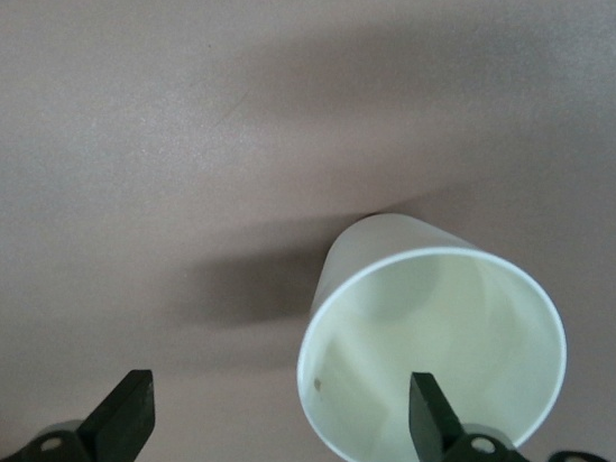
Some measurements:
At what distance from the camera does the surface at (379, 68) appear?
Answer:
Its depth is about 18.1 cm.
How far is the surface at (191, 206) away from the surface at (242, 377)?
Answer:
About 9.1 cm, straight-line.
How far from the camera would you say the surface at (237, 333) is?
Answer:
About 21.5 cm.
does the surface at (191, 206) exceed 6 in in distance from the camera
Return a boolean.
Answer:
True
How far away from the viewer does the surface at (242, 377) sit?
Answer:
22.2 cm or so.
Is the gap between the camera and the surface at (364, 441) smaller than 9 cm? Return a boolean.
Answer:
False
